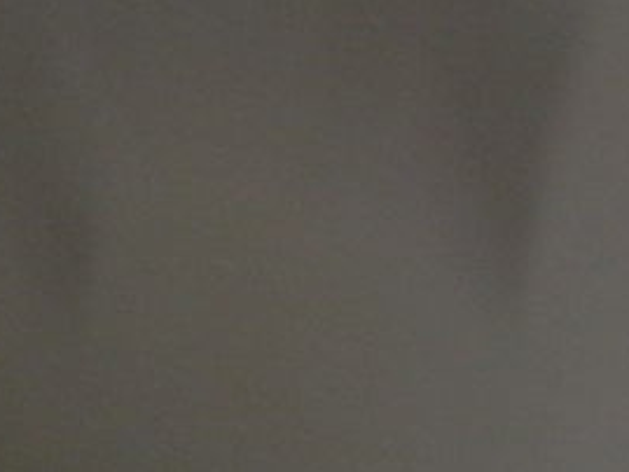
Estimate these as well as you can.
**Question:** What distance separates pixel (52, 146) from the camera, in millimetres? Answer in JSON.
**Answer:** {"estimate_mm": 247}

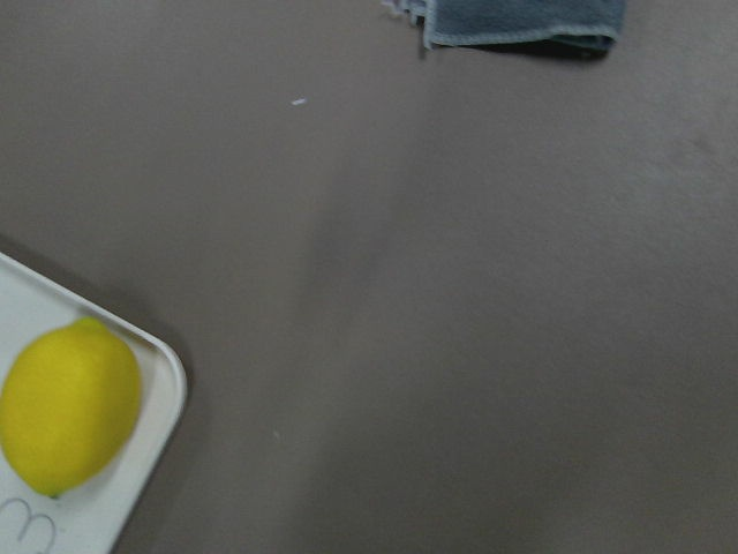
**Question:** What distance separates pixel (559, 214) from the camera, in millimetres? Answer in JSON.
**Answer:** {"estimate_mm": 286}

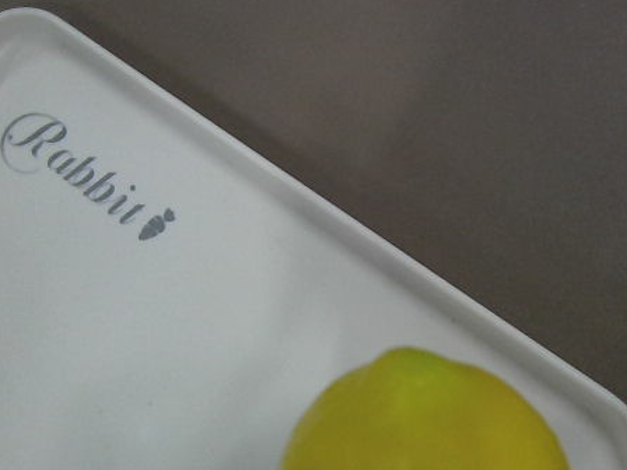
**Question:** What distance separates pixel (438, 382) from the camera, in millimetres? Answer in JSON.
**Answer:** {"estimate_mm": 188}

